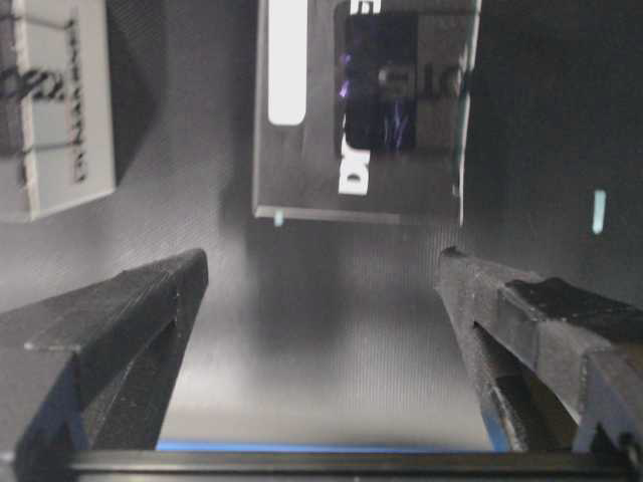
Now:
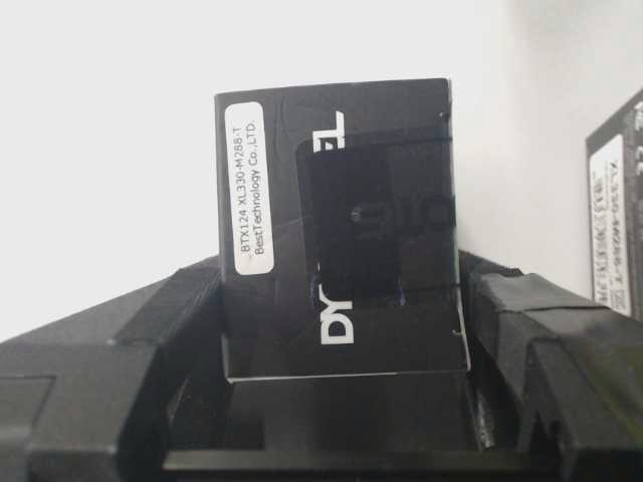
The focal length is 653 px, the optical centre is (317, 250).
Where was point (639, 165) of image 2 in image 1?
out of view
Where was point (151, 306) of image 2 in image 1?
on the gripper
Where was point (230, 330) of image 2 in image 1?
moved
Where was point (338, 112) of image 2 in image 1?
out of view
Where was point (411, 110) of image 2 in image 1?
out of view
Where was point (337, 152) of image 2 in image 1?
moved
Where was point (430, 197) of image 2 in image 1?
moved
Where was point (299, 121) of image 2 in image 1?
out of view
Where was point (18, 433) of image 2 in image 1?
on the gripper
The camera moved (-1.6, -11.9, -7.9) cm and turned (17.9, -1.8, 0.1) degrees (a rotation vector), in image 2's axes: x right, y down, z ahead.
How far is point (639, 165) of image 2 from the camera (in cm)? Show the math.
In image 1: out of view, so can't triangulate
Estimated depth ≈ 14.8 cm
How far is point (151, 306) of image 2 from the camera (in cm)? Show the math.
In image 1: it moves with the camera, so can't triangulate
Estimated depth ≈ 10.7 cm
